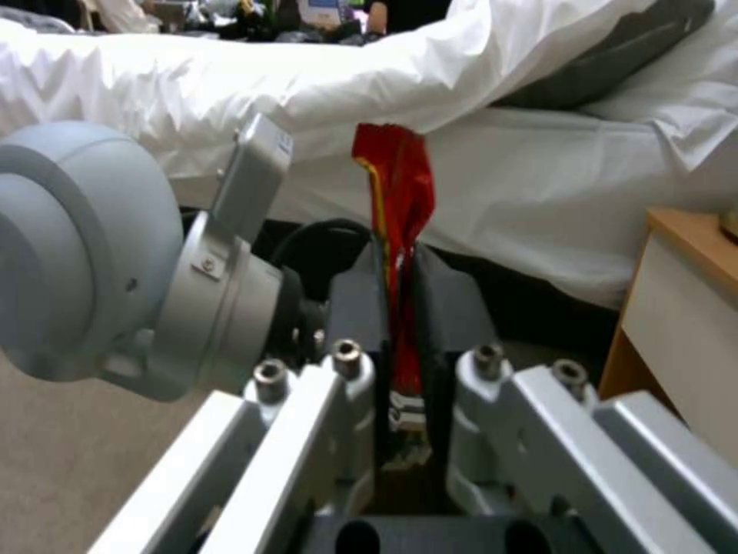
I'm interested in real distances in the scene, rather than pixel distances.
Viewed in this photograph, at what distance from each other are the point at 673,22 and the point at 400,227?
2.384ft

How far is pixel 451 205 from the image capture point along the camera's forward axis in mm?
661

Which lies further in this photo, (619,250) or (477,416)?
(619,250)

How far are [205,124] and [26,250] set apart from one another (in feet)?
1.57

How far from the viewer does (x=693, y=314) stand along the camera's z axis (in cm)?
46.4

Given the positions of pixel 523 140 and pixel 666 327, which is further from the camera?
pixel 523 140

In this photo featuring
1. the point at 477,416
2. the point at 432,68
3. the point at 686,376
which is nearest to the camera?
the point at 477,416

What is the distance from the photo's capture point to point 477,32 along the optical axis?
0.59m

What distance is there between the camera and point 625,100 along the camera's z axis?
2.199 feet

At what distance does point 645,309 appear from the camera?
563 mm

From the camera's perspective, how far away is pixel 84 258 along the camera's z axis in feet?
0.65

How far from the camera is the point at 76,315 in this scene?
202 mm

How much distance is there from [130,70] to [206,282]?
25.34 inches

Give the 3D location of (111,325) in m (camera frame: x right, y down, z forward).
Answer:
(-0.146, 0.020, 0.214)

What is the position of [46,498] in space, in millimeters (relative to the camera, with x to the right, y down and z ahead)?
(-574, 296, 669)

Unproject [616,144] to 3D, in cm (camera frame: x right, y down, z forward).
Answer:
(39.7, -15.9, 59.3)

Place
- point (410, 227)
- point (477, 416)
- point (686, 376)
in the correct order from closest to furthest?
point (477, 416)
point (410, 227)
point (686, 376)

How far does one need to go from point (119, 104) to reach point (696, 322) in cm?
94.8

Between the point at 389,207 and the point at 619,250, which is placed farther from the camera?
the point at 619,250

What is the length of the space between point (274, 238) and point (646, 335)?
644 millimetres

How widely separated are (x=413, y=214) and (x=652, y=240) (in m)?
0.58

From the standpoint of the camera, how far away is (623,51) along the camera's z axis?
63.4cm

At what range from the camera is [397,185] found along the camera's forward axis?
136 millimetres
